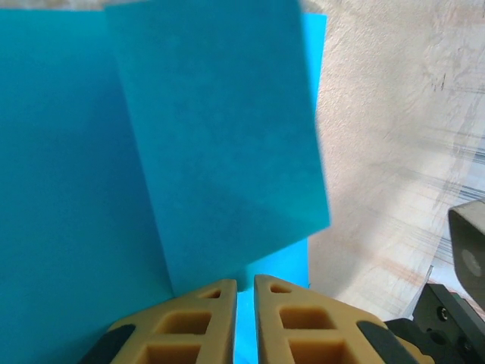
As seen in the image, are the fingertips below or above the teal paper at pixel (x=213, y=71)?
below
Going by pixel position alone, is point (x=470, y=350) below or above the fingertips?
below
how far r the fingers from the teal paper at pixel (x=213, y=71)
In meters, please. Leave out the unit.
0.066
